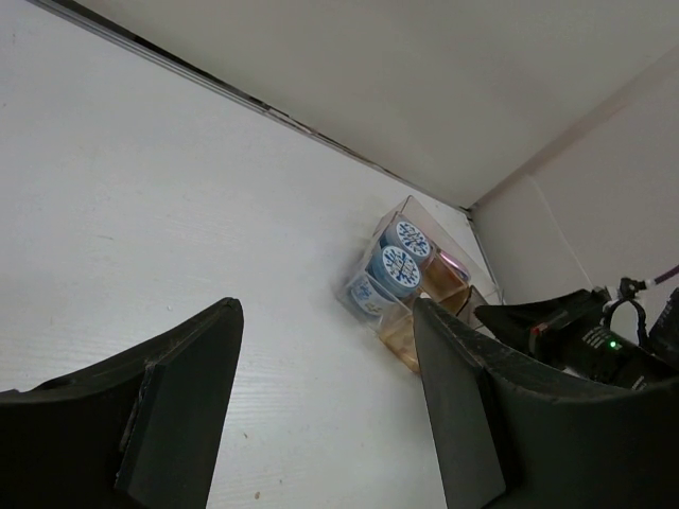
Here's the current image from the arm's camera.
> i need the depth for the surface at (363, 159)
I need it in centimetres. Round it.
79 centimetres
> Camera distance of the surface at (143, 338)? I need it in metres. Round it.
0.33 metres
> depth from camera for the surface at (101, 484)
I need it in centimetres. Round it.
7 centimetres
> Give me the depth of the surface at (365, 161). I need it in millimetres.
781 millimetres
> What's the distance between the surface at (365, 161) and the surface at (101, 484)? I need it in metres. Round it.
0.75 metres
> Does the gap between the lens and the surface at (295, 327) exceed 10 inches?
yes
